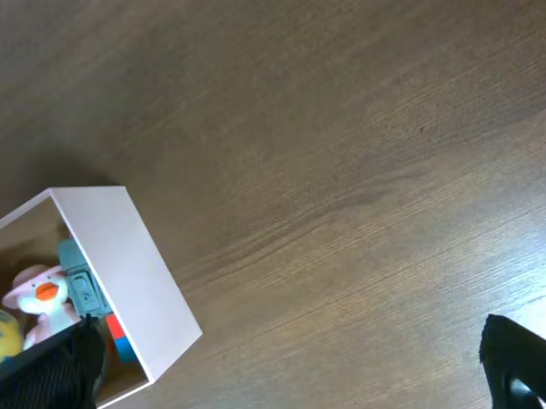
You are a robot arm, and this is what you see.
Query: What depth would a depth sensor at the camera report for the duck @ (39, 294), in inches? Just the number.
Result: 15.1
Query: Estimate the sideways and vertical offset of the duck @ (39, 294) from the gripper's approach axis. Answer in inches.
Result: left: 10.2 and down: 6.9
